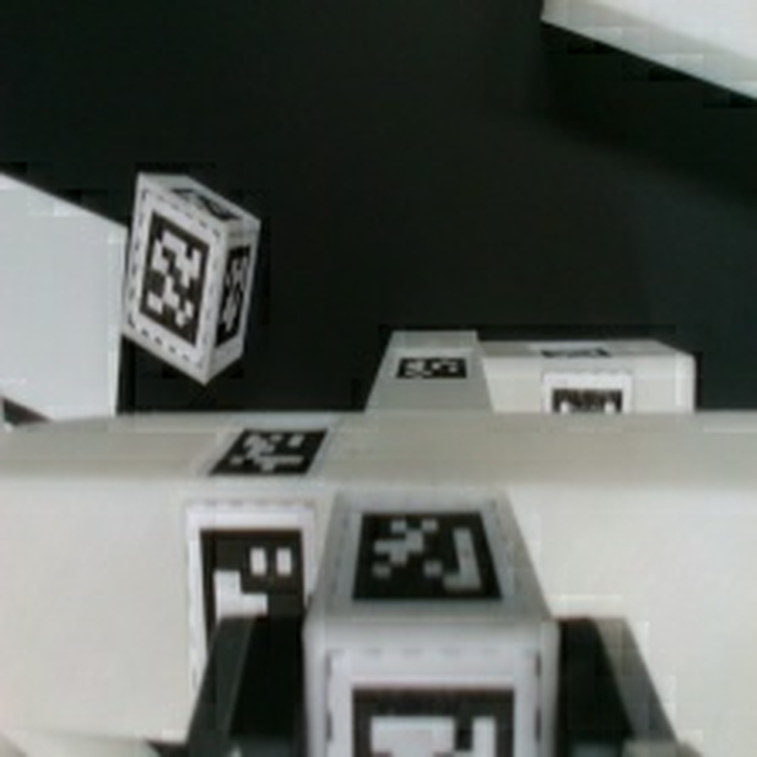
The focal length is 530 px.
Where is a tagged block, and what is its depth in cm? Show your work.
Position in the image: (194, 255)
Edge pixels: (131, 271), (252, 285)
Apparent size = √((252 - 131)² + (285 - 271)²) = 122 px
Physical size ≈ 4.1 cm
Depth = focal length × physical size / apparent size = 530 × 4.1 / 122 = 17.8 cm
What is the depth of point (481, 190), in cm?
18.7
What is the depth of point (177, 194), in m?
0.17
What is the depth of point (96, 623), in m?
0.10
